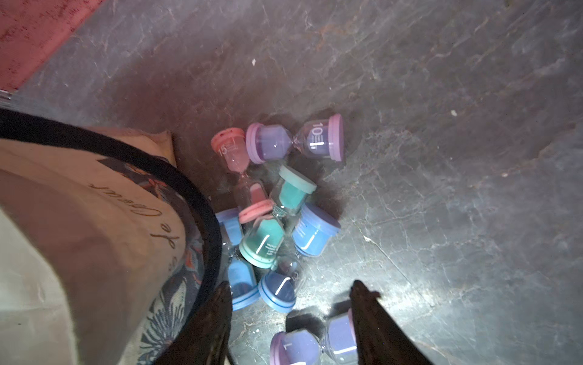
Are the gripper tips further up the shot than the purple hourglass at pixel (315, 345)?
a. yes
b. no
a

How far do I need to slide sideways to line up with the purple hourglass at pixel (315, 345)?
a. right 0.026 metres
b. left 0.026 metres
a

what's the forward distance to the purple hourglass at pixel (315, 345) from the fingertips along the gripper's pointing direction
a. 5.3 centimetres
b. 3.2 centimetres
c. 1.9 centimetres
a

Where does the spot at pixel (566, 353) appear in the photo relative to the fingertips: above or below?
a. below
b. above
a

